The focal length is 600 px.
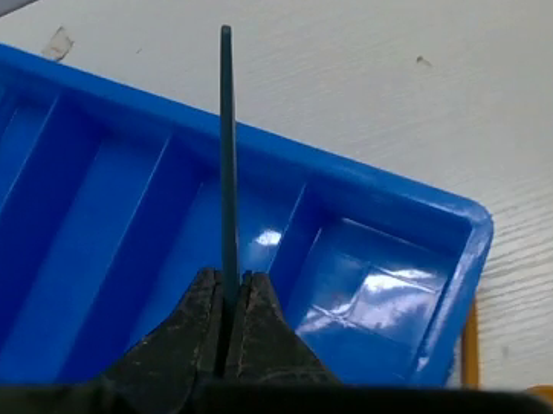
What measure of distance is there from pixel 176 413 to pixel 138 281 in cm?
32.2

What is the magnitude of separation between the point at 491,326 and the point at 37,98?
0.335m

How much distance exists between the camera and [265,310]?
0.368 ft

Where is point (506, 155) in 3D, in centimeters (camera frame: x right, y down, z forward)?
(14.3, -3.2, 37.8)

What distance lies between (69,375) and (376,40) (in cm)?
29.6

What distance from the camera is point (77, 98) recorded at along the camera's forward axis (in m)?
0.369

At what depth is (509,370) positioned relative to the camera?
0.338 m

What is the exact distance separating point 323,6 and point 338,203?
169 millimetres

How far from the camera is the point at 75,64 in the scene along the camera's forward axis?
1.505 ft

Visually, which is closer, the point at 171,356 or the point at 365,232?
the point at 171,356

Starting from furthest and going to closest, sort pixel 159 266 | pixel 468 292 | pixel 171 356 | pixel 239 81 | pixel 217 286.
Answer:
pixel 239 81 > pixel 159 266 > pixel 468 292 > pixel 217 286 > pixel 171 356

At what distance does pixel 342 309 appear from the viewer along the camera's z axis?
0.360m

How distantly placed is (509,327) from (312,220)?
0.421 feet

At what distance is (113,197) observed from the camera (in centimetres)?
41.2

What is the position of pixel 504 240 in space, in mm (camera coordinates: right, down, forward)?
(136, 20, 361)

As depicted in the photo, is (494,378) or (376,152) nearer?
(494,378)

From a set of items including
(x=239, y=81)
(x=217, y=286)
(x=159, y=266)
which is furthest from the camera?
(x=239, y=81)

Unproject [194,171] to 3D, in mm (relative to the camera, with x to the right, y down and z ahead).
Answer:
(-53, -23, 391)

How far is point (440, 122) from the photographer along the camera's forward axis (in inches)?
15.44

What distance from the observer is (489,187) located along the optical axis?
37.3cm

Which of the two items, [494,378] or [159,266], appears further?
[159,266]

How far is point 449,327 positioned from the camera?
271mm

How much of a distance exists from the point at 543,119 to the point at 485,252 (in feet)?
0.482
